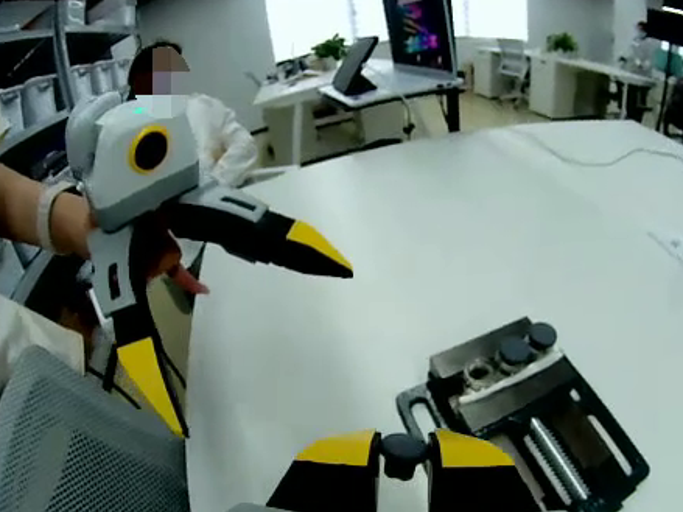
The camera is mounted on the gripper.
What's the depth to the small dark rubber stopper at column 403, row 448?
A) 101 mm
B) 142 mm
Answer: A)
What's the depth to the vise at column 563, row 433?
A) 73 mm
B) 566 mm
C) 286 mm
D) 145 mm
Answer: D)
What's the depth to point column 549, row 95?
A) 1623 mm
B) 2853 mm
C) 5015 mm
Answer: B)
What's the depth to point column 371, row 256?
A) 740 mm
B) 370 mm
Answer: B)
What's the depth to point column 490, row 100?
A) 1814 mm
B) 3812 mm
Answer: B)
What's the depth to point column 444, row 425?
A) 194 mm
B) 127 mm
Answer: A)
